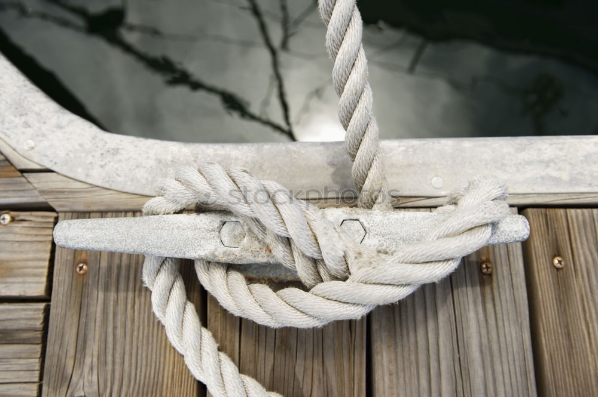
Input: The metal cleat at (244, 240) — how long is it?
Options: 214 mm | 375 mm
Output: 375 mm
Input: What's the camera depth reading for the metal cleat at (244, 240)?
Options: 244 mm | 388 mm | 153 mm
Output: 388 mm
